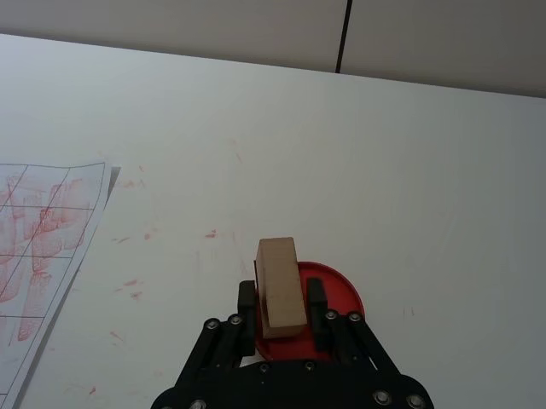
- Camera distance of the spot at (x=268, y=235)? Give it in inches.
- Depth: 9.4 inches.
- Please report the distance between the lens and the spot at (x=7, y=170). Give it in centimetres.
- 26.4 centimetres or so.
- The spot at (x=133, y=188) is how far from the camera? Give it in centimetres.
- Estimated at 26.0 centimetres.
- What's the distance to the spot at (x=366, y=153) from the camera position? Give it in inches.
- Maybe 11.4 inches.
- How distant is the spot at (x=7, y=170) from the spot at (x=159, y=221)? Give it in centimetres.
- They're about 13.7 centimetres apart.
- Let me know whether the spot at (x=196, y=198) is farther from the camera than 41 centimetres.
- Nope.
